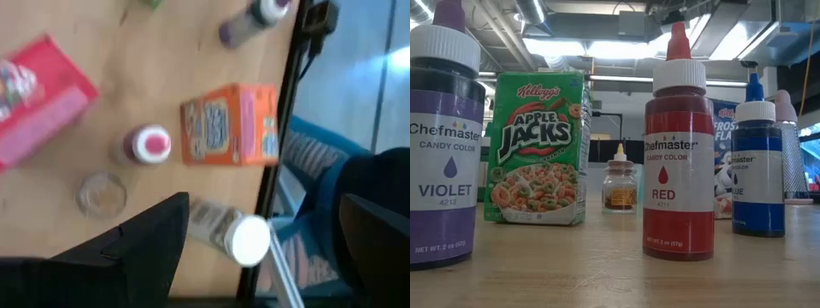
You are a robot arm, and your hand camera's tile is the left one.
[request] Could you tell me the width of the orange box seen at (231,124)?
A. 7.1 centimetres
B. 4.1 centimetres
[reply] A. 7.1 centimetres
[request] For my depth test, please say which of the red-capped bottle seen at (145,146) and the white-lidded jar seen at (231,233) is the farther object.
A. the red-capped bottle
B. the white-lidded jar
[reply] B. the white-lidded jar
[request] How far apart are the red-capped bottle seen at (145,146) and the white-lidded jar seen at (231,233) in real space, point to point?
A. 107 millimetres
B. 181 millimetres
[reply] A. 107 millimetres
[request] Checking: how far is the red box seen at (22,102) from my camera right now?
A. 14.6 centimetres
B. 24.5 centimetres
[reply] A. 14.6 centimetres
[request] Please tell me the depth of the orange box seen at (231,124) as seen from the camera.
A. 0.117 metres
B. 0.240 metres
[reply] B. 0.240 metres
